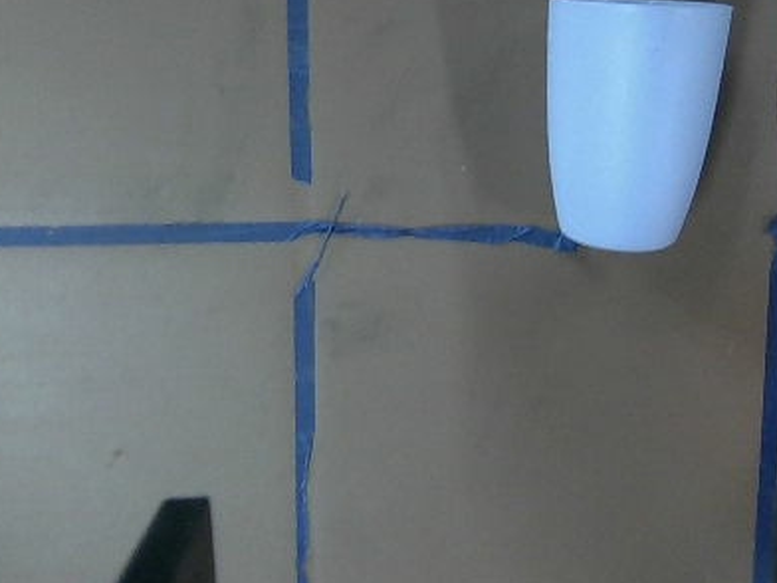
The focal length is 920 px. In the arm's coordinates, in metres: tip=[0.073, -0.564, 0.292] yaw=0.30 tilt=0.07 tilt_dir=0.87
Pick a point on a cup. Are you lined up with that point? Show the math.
Cup: pixel (633, 64)
Going straight down, the gripper lands at: (413, 261)
Gap right in the picture ≈ 0.088 m
Gap up in the picture ≈ 0.089 m
Picture right, in the arm's axes = (cos(yaw), sin(yaw)) = (cos(0.30), sin(0.30)) = (0.955, 0.296)
Picture up, in the arm's axes = (-sin(yaw), cos(yaw)) = (-0.296, 0.955)
Move = gap right × picture right + gap up × picture up = 0.088 × (0.955, 0.296) + 0.089 × (-0.296, 0.955) = (0.058, 0.111) m
Goal = tip + move = (0.073, -0.564) + (0.058, 0.111) = (0.131, -0.453) m
Length of the move = √(0.058² + 0.111²) = 0.125 m
Lined up (within 0.02 m)? 0.125 ≥ 0.02, so no
